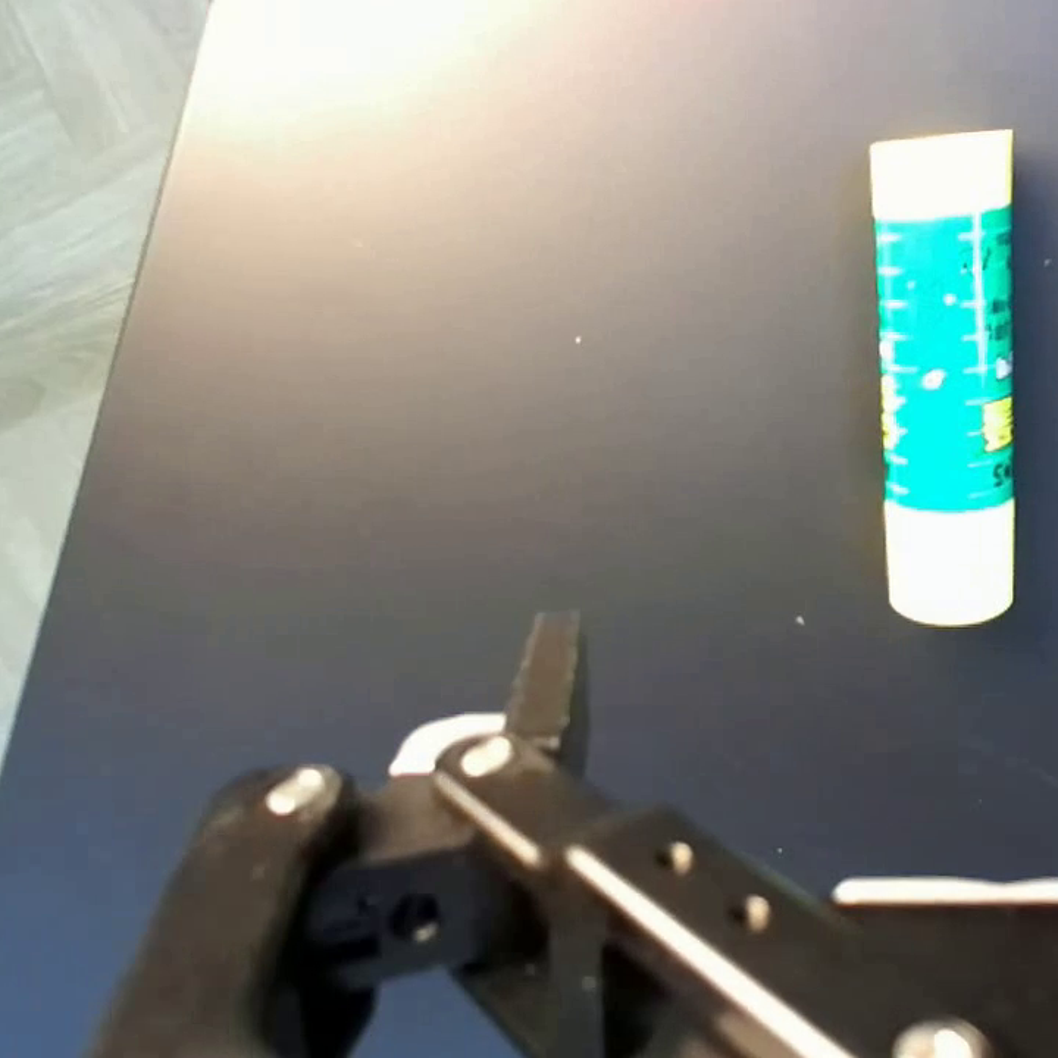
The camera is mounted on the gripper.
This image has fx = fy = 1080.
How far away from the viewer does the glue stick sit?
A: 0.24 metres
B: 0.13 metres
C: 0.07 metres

A: 0.24 metres

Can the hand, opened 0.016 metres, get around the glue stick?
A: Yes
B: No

B: No

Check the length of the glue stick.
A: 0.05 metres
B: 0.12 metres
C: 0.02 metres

B: 0.12 metres

